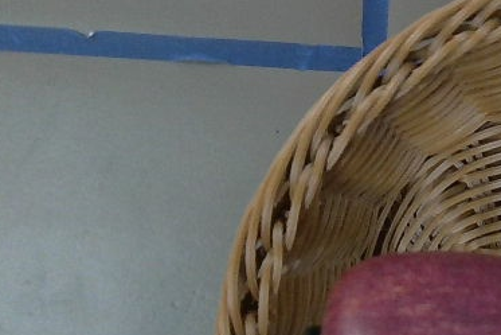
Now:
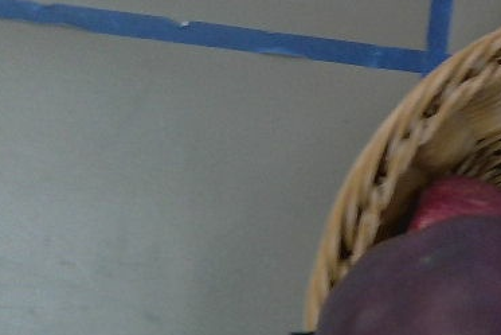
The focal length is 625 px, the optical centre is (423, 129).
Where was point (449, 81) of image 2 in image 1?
[356, 91]
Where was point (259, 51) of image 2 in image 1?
[175, 61]
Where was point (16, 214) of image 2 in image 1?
out of view
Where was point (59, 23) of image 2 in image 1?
out of view
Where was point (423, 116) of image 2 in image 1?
[330, 135]
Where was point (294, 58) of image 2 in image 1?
[214, 66]
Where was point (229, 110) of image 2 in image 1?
[145, 129]
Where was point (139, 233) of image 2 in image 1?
[58, 268]
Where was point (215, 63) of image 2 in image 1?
[127, 77]
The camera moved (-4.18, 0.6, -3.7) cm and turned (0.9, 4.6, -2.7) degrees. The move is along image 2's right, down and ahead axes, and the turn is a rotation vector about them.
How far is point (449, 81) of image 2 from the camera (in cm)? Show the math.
Match in image 1: (356, 91)
Lens distortion: small
With the camera's turn undone = (356, 91) rotated by (-0.9, -4.6, 2.7) degrees = (306, 96)
Shift in x = 306 - 449 = -143 px
Pixels from centre = 306 - 423 = -117 px
Depth = (focal length · move right - pixels from centre · move ahead) / shift = (625 · (-4.18) - (-117) · (-3.7)) / (-143) = (-2612.5 - 432.9) / (-143) = -3045.4 / (-143) = 21.3 cm
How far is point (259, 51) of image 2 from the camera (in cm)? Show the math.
Match in image 1: (175, 61)
Lens distortion: small
With the camera's turn undone = (175, 61) rotated by (-0.9, -4.6, 2.7) degrees = (119, 55)
Shift in x = 119 - 259 = -140 px
Pixels from centre = 119 - 423 = -304 px
Depth = (focal length · move right - pixels from centre · move ahead) / shift = (625 · (-4.18) - (-304) · (-3.7)) / (-140) = (-2612.5 - 1124.8) / (-140) = -3737.3 / (-140) = 26.7 cm
